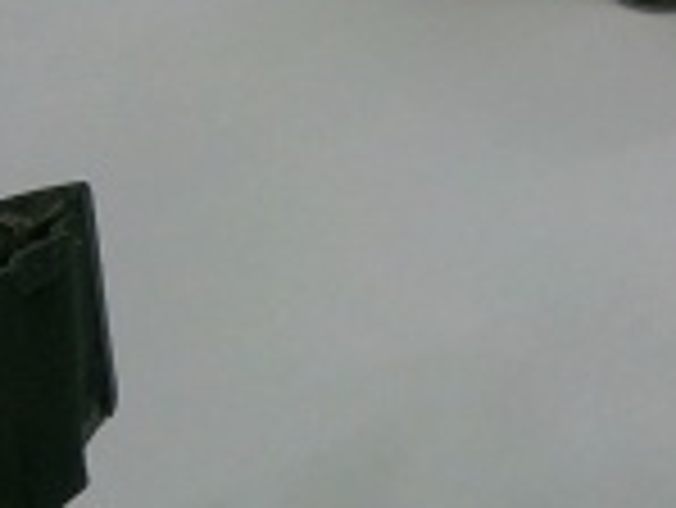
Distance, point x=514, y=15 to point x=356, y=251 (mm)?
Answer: Approx. 99 mm
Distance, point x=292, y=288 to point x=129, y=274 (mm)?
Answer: Approx. 39 mm
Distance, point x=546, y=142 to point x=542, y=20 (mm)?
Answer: Approx. 54 mm
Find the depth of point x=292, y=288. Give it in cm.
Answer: Approx. 21.7 cm
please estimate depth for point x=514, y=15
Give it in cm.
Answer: Approx. 27.6 cm
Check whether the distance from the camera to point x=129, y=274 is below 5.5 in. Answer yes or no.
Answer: No
